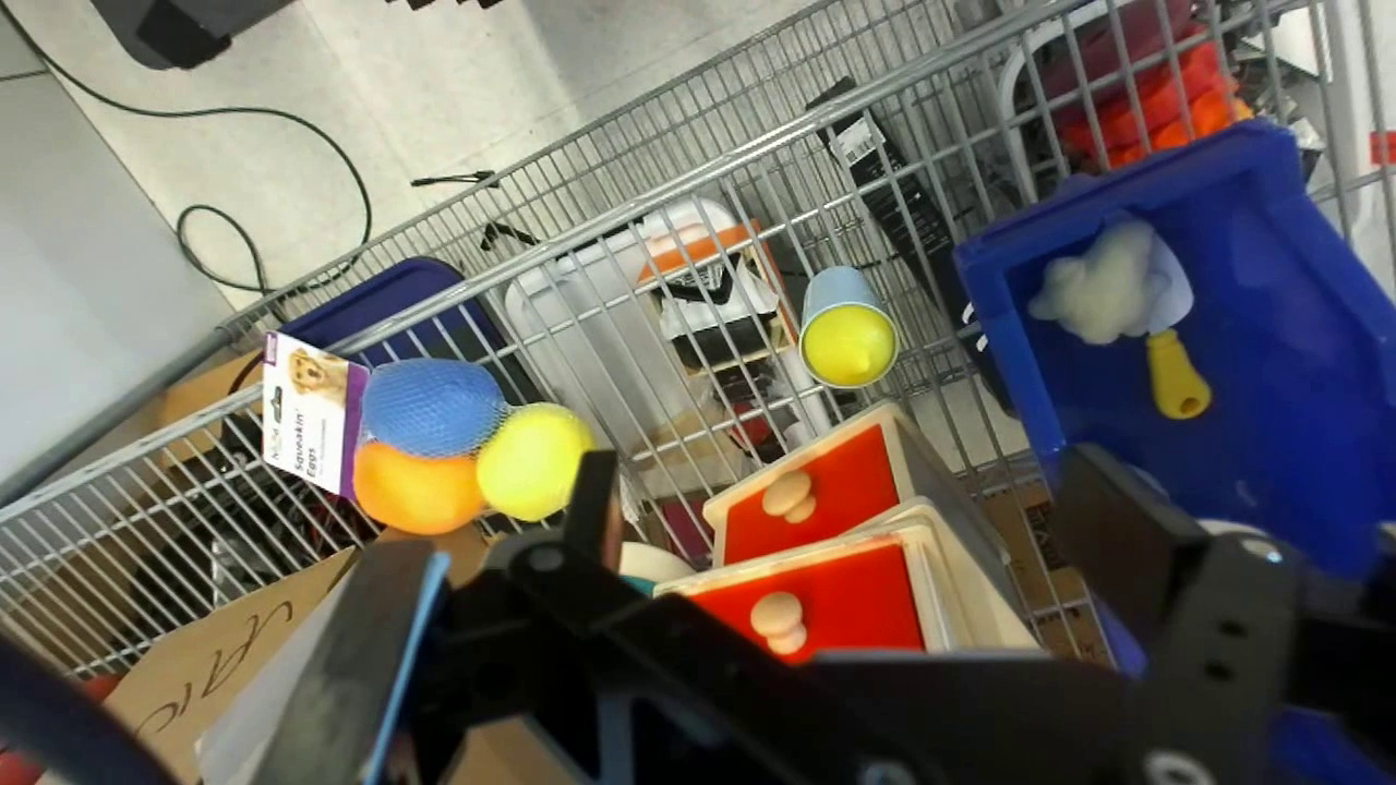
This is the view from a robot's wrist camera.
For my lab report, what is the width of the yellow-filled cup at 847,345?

Maybe 1.8in.

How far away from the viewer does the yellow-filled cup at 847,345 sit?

15.4in or so.

